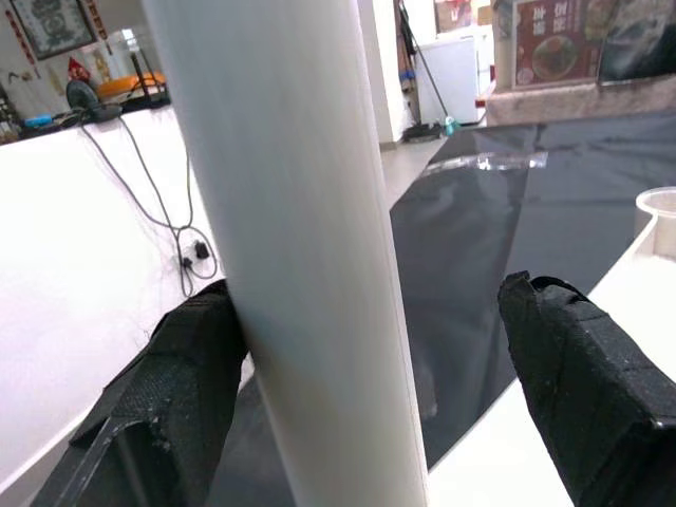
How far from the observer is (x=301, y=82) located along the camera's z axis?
68 millimetres

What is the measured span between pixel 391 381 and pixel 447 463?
0.148 m

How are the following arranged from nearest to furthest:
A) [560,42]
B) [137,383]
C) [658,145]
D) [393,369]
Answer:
1. [137,383]
2. [393,369]
3. [658,145]
4. [560,42]

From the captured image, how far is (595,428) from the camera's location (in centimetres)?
6.7

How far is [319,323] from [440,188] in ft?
1.603

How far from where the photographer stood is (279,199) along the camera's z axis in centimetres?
7.3

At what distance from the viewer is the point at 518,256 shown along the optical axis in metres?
0.369

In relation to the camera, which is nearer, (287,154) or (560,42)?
(287,154)

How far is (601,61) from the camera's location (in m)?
0.927

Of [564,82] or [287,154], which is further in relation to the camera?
[564,82]

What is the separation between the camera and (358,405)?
3.50 inches

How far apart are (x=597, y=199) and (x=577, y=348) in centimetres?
43.4

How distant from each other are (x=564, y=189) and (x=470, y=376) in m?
0.303

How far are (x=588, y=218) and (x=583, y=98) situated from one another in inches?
27.82

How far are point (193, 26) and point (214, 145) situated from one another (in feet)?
0.058

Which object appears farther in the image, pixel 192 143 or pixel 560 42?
pixel 560 42

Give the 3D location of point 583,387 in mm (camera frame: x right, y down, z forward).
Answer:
(39, 22, 69)

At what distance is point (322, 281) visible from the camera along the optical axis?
0.257 ft

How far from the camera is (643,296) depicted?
28.1 centimetres

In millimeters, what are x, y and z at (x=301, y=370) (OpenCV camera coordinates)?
(-8, 24, 86)

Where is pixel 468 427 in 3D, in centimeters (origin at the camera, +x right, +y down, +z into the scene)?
(6.9, 9.5, 23.0)

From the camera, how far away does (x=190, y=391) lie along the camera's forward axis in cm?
6.7

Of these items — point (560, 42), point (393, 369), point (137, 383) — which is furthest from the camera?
point (560, 42)
